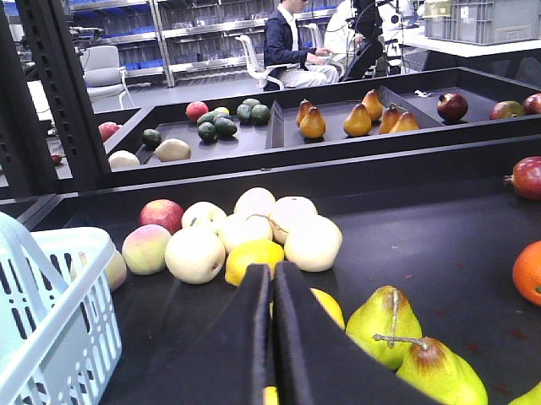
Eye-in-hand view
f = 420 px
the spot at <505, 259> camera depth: 0.578 m
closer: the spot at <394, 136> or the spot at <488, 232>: the spot at <488, 232>
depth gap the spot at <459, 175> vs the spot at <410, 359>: 0.475 m
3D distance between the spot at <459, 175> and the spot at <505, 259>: 0.275 m
